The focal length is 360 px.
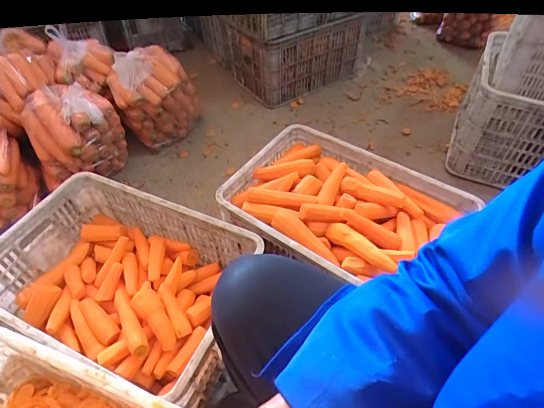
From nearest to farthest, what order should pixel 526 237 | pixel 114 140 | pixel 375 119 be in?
pixel 526 237
pixel 114 140
pixel 375 119

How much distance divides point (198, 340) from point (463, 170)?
38.55 inches

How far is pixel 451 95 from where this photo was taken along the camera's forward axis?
1553 mm

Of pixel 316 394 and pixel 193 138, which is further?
pixel 193 138

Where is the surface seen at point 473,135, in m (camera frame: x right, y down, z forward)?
(0.614, -0.210, 1.113)

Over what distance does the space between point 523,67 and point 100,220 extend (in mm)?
1172

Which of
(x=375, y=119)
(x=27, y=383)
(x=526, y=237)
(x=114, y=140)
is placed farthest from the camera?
(x=375, y=119)

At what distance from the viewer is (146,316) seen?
2.397ft

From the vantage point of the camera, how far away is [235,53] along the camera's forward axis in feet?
6.04

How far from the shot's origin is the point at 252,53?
1.70 meters

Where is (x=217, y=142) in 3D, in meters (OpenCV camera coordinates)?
(-0.218, -0.244, 1.450)

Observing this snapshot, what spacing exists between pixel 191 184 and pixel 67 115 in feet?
1.40

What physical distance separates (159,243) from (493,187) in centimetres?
106.0

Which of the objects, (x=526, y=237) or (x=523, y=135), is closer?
(x=526, y=237)

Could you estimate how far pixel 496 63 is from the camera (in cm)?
102.1

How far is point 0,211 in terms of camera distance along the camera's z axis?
1.08m

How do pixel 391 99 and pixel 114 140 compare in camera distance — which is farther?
pixel 391 99

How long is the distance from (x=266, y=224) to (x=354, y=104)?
1.01 meters

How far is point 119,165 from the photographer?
4.246 ft

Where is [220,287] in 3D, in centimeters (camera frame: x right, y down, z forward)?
(-5.9, 9.6, 42.1)

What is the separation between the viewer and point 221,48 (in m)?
2.00

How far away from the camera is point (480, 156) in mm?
1146

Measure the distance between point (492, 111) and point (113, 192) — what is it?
104.3 centimetres
